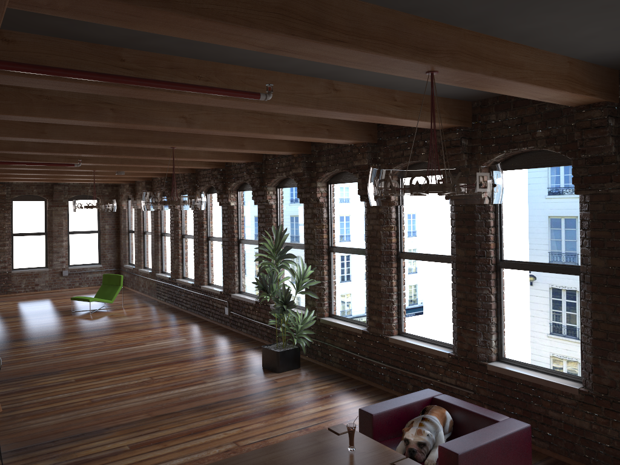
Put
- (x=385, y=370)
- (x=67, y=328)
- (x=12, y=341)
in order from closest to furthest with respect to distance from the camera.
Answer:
(x=385, y=370) → (x=12, y=341) → (x=67, y=328)

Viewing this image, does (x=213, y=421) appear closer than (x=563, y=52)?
No

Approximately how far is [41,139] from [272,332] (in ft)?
15.8

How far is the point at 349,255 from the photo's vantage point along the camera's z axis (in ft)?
25.0

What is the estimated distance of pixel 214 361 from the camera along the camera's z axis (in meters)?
8.17

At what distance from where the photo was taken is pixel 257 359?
826cm

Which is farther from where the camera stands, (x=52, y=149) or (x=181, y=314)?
(x=181, y=314)

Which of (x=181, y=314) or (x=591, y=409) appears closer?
(x=591, y=409)

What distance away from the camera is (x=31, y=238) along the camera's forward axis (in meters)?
15.6

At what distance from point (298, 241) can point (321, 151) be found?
1702 mm

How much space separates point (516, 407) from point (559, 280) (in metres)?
1.32

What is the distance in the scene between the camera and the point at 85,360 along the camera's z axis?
27.4 feet

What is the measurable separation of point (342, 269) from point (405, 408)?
3233 mm

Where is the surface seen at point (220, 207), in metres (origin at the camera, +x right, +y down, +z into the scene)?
(-1.87, 0.01, 11.17)

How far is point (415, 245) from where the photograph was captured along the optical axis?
6589 mm

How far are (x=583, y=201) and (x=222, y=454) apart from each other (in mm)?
4024

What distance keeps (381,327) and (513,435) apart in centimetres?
284

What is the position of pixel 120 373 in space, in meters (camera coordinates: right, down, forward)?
(-2.70, 2.36, 7.66)

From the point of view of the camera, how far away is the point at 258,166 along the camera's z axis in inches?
361

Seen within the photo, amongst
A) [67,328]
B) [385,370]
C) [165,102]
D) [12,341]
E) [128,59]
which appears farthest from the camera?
[67,328]

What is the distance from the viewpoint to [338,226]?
786cm

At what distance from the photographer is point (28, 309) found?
42.2 ft

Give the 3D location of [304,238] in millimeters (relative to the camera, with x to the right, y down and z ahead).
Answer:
(-89, 483, 8322)
